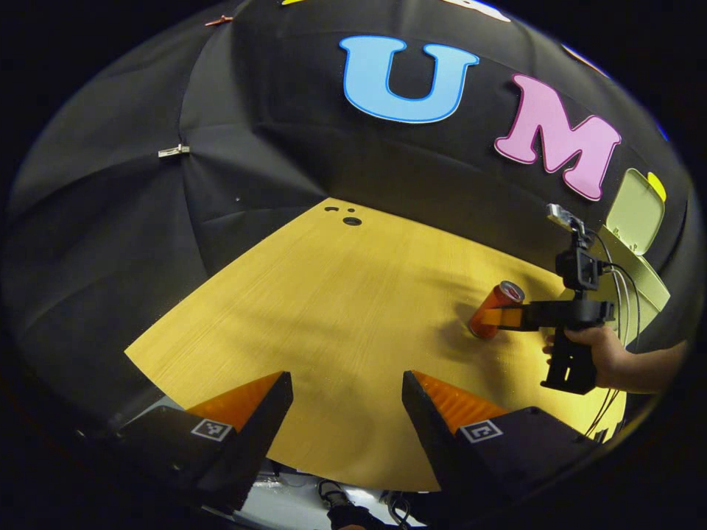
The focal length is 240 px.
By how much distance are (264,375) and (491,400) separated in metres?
0.33

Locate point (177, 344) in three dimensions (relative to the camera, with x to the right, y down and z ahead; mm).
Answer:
(-253, 130, 253)

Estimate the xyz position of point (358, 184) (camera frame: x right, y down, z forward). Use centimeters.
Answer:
(1.6, -26.7, 65.2)

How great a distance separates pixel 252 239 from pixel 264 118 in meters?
0.46

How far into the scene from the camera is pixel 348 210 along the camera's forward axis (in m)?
0.73

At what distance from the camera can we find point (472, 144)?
1.465 ft

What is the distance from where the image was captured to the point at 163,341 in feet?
0.82

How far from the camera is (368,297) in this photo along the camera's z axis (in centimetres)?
41.6

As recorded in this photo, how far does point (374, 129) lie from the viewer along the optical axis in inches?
20.00

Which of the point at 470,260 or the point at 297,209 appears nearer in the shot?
the point at 470,260

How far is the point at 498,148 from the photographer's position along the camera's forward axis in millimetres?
418

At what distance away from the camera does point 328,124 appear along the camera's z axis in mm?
528

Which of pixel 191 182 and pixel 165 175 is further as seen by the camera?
pixel 191 182

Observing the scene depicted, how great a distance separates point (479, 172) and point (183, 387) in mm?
751

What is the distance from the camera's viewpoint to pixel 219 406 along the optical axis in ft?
0.28

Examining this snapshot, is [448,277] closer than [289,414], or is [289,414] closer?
[289,414]

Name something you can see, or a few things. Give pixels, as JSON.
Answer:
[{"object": "bin", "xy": [638, 255]}]

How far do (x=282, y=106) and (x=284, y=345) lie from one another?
68.2 centimetres
